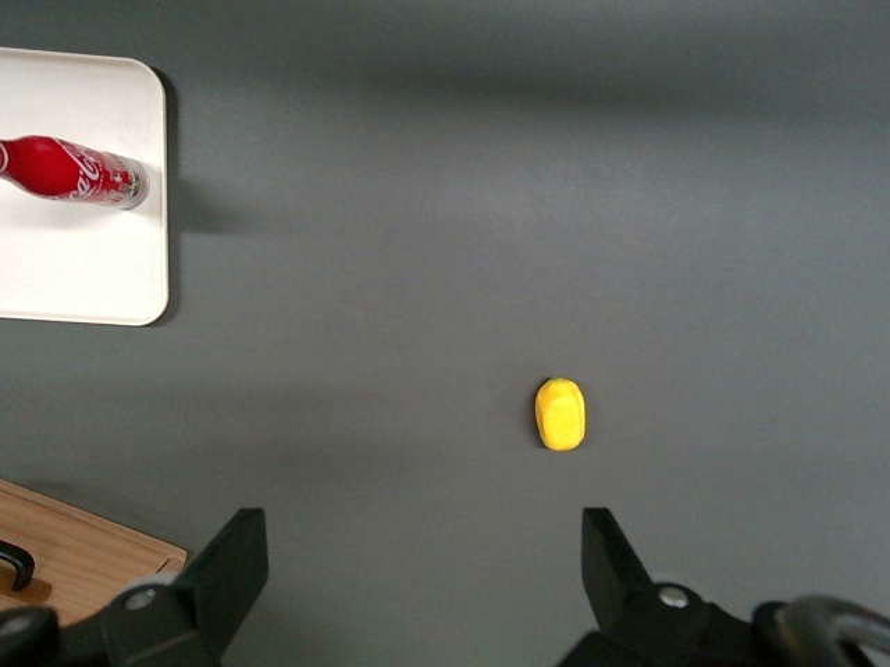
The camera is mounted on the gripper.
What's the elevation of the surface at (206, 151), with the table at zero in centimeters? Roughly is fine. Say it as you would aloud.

Zero centimetres.

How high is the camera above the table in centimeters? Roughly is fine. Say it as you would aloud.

Fifty-eight centimetres.

